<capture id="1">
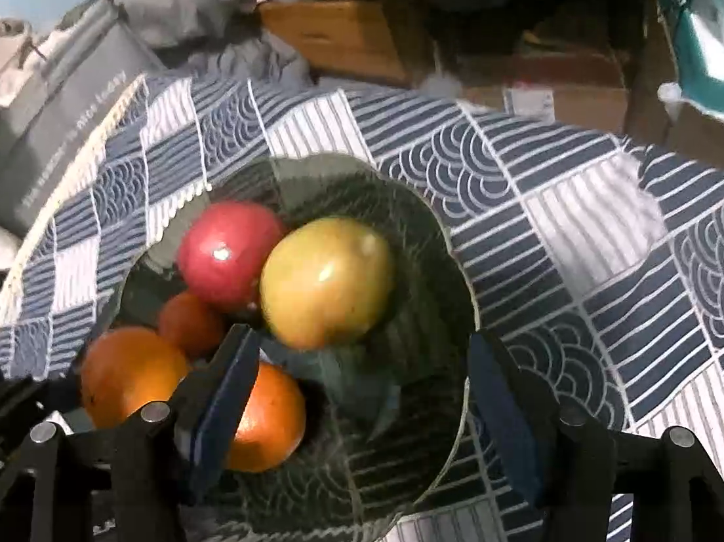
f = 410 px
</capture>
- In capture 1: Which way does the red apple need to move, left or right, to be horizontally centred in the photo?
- right
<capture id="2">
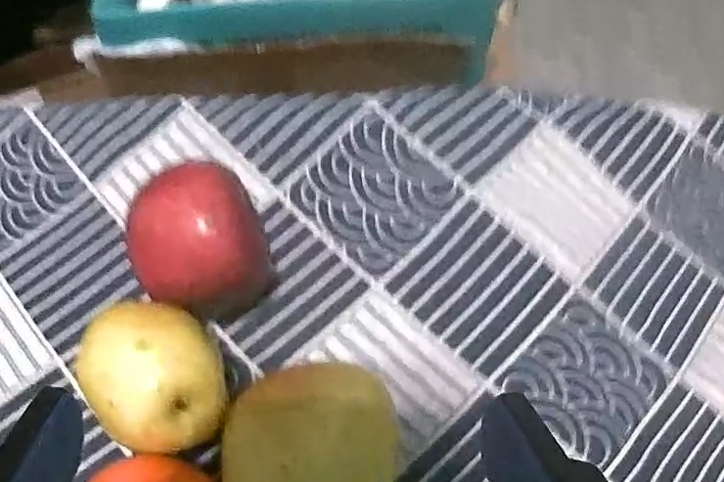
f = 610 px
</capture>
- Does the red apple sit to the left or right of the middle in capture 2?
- left
